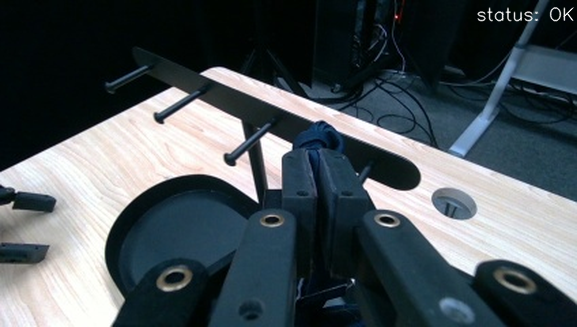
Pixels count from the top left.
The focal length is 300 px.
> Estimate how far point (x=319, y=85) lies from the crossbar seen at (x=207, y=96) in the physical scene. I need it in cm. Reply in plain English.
Close to 162.4cm.
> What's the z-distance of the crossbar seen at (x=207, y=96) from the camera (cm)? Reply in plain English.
The depth is 21.8cm.
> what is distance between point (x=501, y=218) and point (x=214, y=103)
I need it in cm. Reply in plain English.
33.7cm or so.
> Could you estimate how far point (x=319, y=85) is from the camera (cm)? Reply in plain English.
Point (x=319, y=85) sits about 176.9cm away.
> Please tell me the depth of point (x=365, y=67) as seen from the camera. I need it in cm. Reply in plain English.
Roughly 166.9cm from the viewpoint.
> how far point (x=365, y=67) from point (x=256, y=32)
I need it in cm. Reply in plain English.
Roughly 66.6cm in a straight line.
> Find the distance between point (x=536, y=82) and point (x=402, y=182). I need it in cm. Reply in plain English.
My estimate is 149.0cm.
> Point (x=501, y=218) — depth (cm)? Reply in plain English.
I'd estimate 33.4cm.
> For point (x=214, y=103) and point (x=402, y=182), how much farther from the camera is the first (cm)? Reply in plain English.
Estimated 6.4cm.
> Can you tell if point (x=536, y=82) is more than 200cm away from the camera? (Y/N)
N
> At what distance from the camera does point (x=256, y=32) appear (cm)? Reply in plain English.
That's 134.9cm.
